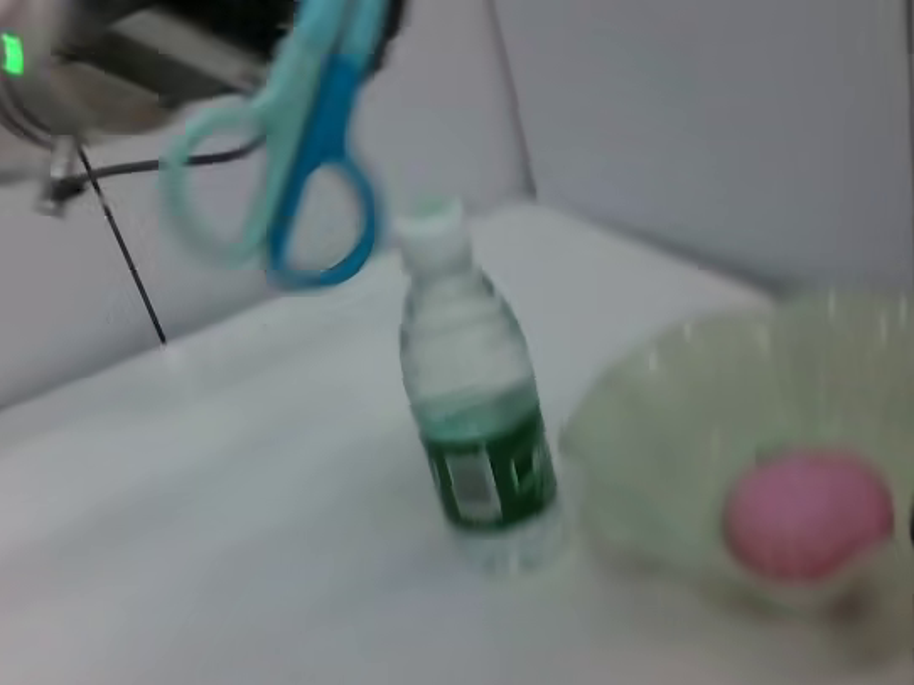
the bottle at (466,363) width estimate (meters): 0.058
